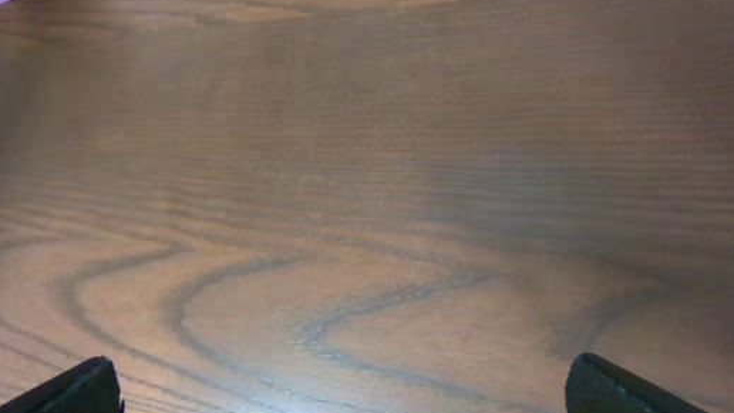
Prompt: Less than 100 millimetres from the camera: is that where the spot at x=19, y=292 is?
Response: no

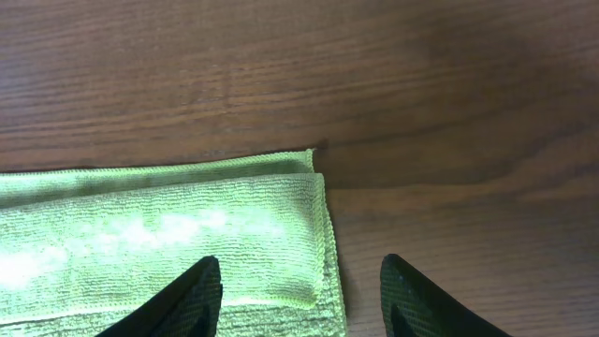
Prompt: Less than 380 millimetres from the camera: is that where the spot at x=345, y=91 is?
Response: yes

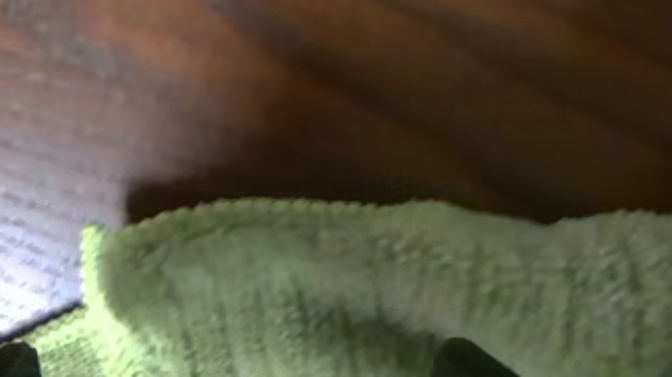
Prompt: Less than 74 millimetres from the camera: is that where the spot at x=393, y=330 is?
Response: no

